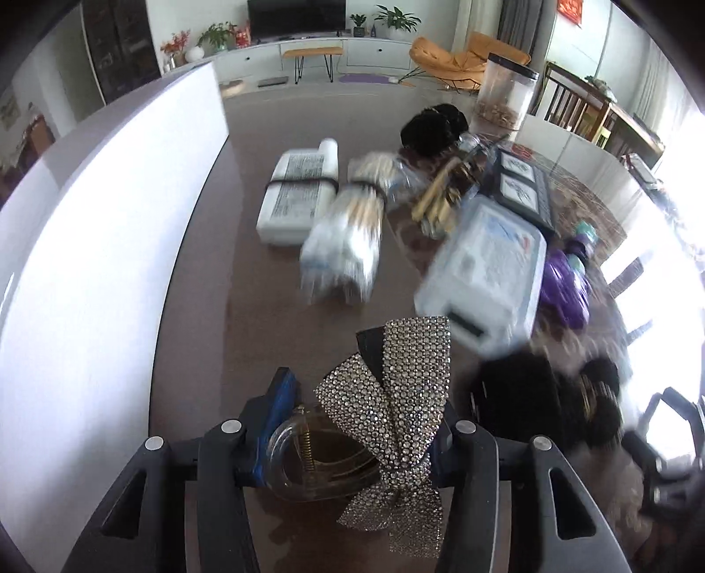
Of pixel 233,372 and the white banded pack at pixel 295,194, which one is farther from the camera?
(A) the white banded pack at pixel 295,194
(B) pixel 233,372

A

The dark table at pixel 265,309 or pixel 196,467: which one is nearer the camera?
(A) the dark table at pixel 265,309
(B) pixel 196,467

B

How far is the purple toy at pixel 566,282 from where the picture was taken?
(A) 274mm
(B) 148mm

B

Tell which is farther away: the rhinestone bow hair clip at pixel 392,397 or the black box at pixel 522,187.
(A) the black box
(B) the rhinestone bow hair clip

A

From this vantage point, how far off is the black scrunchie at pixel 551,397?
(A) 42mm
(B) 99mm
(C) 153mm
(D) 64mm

B

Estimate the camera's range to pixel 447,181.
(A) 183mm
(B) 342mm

A

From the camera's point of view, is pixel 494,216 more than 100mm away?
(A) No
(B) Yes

B

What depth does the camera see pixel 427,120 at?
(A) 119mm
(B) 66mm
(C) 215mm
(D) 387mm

C

